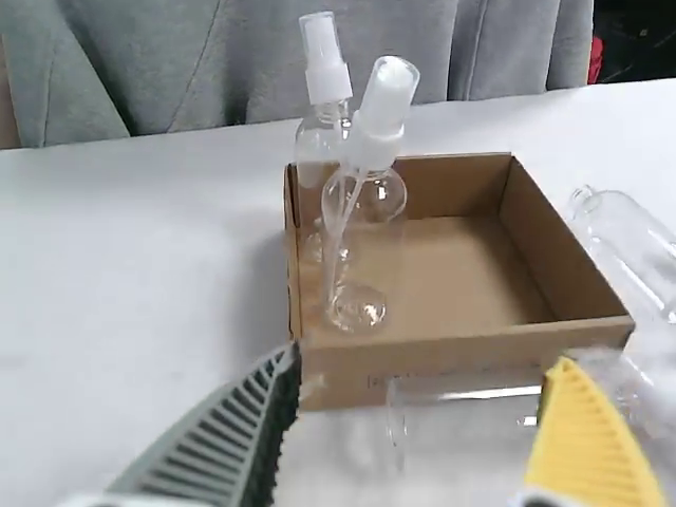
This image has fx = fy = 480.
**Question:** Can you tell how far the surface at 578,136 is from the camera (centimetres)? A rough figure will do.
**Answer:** The surface at 578,136 sits about 44 cm away.

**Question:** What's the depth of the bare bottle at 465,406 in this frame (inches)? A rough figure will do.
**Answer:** I'd estimate 10 in.

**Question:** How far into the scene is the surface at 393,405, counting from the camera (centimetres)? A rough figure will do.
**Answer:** It's about 24 cm away.

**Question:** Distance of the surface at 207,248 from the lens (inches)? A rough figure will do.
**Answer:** 13 in.

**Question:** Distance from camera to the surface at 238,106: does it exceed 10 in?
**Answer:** Yes.

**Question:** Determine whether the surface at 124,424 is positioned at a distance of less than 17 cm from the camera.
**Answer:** No.

